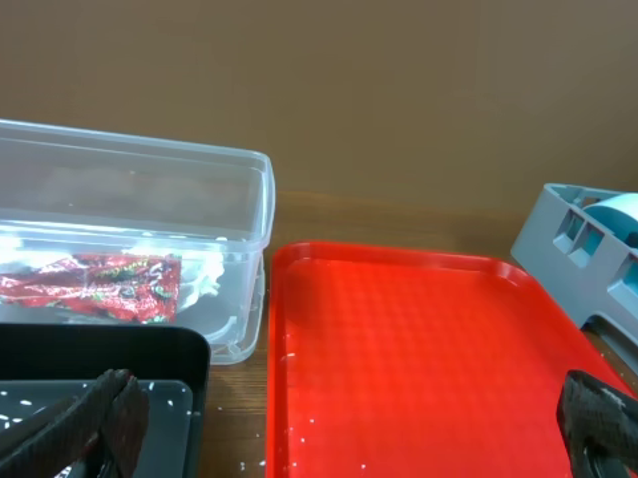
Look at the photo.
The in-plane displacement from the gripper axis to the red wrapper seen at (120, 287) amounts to 17.4 centimeters to the left and 10.0 centimeters down.
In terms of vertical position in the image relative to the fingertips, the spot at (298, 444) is further down.
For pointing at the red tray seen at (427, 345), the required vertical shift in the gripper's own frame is down.
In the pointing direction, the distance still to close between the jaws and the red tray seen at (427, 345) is 22.9 centimeters.
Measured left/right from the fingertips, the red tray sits 6.5 centimeters to the right.
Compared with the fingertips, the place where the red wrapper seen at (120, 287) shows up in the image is higher.
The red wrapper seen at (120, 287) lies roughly 28.4 centimeters from the fingertips.
